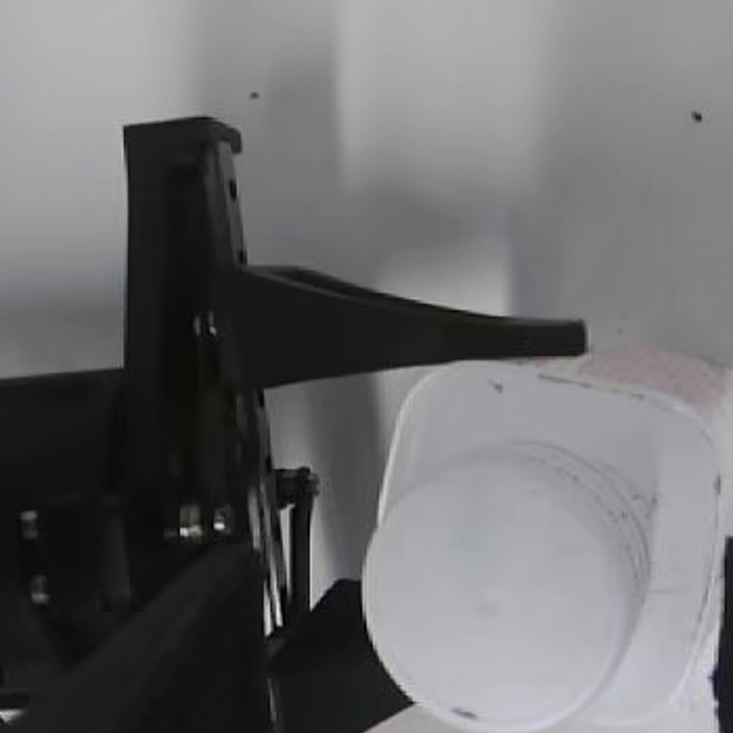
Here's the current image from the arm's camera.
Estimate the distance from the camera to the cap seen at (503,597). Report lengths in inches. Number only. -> 6
